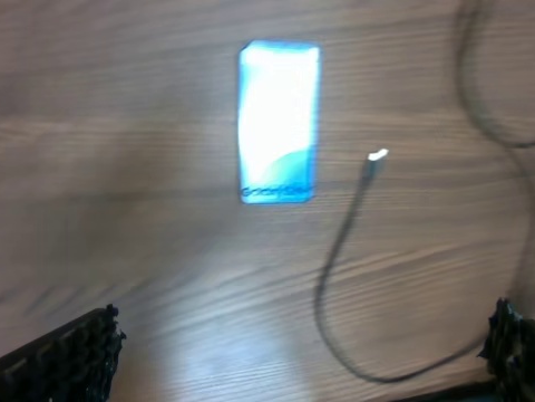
Would you say the phone at column 280, row 65 is left or right of the gripper? Answer: left
If we only count the gripper's forward direction, how far is the phone at column 280, row 65 from the fingertips, in inches? Leave out the unit. Answer: 12.2
To aim at the phone at column 280, row 65, must I shift up or down in what my camera sees? Answer: up
